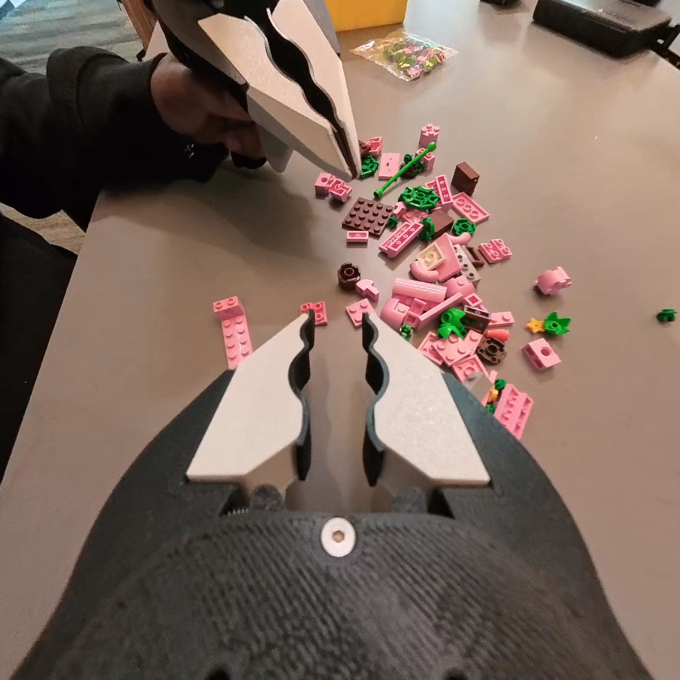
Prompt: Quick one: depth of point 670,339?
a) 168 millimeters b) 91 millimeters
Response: a

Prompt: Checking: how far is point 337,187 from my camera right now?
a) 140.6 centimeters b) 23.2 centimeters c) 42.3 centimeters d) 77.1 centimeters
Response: b

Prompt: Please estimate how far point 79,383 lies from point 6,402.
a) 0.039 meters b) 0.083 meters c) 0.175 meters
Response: a

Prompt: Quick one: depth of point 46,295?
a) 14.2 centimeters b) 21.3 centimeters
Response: b

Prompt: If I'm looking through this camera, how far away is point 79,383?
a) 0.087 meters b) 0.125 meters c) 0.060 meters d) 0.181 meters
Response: d

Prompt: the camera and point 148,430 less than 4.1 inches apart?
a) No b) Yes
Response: a

